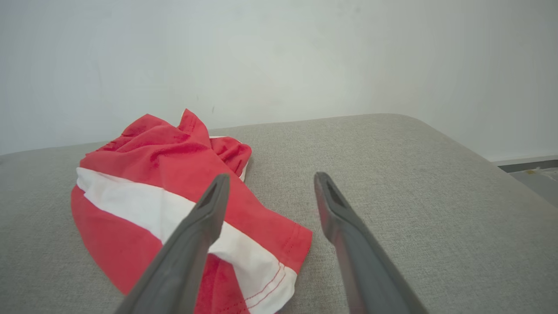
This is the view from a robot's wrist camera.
Q: How much distance separates the camera from the garment at (148,183)? Report lengths in inches. Leave out the unit.
A: 8.7
Q: In terms of distance to the camera, which is greater: the spot at pixel (356,81) or the spot at pixel (516,202)?
A: spot at pixel (356,81)
Q: In terms of distance from the camera, by what margin does the spot at pixel (390,153) exceed the spot at pixel (383,196)? Report lengths in inches. Leave out the unit.
A: 2.9
Q: Guess how far the spot at pixel (228,48) is from the lens. Report lengths in inches. Leave out the unit.
A: 20.4
Q: When you look at this photo, can you tell me which of the two, the spot at pixel (137,271) or the spot at pixel (412,155), is positioned farther away from the camera that took it?
A: spot at pixel (412,155)
Q: How long would a straight line from the garment at (148,183) to the spot at pixel (412,155) be? Report lengths in inches. Leave out the unit.
A: 13.7
